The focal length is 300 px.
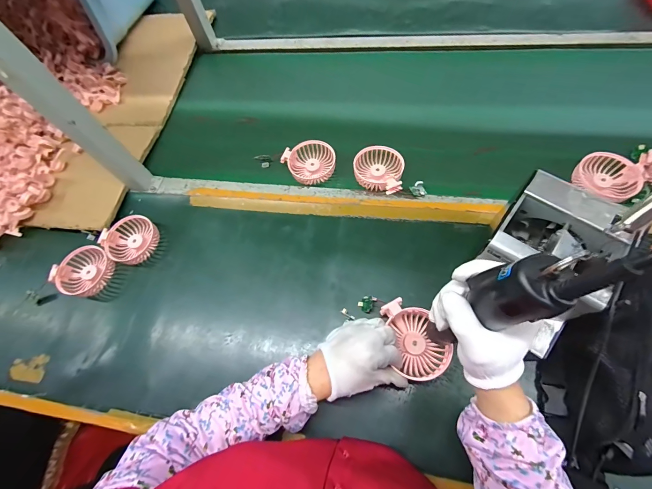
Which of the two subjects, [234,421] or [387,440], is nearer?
[234,421]

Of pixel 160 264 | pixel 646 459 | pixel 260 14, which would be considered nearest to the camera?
pixel 646 459

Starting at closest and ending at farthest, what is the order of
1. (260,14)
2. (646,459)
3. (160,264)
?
(646,459), (160,264), (260,14)

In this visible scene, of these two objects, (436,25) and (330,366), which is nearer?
(330,366)

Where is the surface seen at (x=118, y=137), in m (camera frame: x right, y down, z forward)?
(-0.452, -0.234, 0.662)

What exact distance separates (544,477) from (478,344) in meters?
0.140

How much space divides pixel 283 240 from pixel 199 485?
359 mm

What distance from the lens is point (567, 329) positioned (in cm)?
40.1

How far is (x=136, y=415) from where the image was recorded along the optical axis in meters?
0.439

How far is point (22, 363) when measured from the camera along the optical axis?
486 mm

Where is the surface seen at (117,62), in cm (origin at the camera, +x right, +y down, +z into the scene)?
(-53.3, -46.5, 77.9)

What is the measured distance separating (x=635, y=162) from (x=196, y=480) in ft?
2.404

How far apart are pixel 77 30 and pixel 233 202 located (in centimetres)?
61.0

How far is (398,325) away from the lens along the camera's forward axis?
0.429m

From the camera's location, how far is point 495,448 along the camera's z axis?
10.95 inches

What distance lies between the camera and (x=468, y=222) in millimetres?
518

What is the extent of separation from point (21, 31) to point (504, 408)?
1.236m

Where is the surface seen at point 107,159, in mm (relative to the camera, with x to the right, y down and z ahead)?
(-396, -155, 553)

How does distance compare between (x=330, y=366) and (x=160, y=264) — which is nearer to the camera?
(x=330, y=366)

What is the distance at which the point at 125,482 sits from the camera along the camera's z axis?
28.7 centimetres

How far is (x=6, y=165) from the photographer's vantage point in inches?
24.62

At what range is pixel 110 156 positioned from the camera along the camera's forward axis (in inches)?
21.67

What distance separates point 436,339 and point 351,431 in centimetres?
18.1
